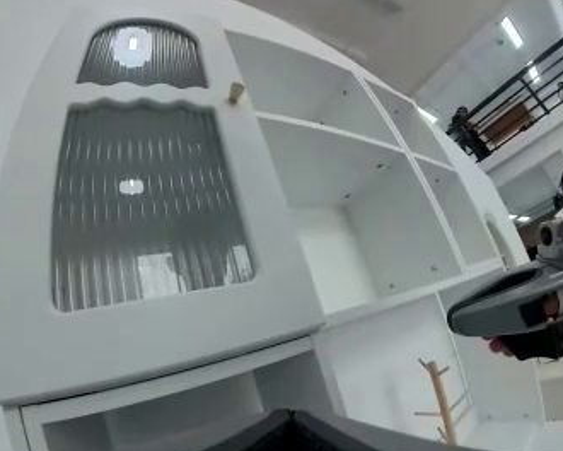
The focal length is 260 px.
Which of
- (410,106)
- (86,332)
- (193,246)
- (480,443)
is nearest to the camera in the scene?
(86,332)

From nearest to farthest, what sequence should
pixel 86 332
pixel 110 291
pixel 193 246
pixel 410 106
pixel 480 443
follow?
pixel 86 332 < pixel 110 291 < pixel 193 246 < pixel 480 443 < pixel 410 106

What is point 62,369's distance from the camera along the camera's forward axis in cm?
13.2

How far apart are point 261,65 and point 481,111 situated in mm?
5224

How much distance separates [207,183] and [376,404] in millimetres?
581

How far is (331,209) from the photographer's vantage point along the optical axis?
28.34 inches

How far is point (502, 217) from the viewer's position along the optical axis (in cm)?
166.7

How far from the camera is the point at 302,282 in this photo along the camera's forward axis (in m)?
0.256

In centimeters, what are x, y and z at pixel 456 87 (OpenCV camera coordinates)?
(285.6, -246.6, 380.8)

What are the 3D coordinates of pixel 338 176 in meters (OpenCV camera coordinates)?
(0.129, -0.114, 0.595)

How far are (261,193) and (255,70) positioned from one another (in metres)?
0.493

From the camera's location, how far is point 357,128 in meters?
0.699

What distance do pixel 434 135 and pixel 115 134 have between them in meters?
0.870

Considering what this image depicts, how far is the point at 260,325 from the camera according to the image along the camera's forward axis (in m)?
0.214

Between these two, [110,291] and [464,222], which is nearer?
[110,291]

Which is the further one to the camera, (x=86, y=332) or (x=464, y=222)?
(x=464, y=222)

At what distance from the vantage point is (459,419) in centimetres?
54.9

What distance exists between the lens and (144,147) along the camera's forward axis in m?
0.270

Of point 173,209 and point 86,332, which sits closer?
point 86,332

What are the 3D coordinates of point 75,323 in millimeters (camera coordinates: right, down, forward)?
(-156, 65, 153)

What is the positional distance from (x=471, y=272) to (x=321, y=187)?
1.277ft

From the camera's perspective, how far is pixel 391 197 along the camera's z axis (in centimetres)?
61.0

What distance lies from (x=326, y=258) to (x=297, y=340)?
1.311 ft
